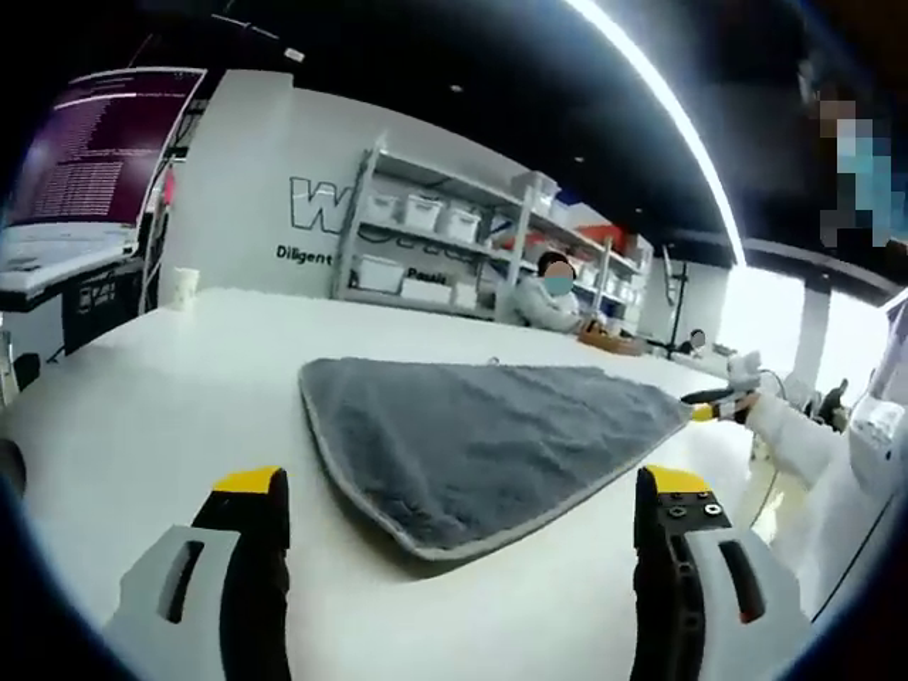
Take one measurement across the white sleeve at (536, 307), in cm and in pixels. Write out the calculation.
Actual size ≈ 42.2 cm
Opposite edges: (515, 291), (569, 331)
Size in pixels = √((569 - 515)² + (331 - 291)²) = 67 px
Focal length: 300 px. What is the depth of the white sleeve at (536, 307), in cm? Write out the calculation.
Distance = focal length × actual size / size in pixels = 300 × 42.2 / 67 = 189.0 cm
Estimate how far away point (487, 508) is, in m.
0.17
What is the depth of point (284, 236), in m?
2.21
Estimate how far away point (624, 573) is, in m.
0.12
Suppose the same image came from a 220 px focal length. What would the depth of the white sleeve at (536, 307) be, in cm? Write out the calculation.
Distance = focal length × actual size / size in pixels = 220 × 42.2 / 67 = 138.6 cm
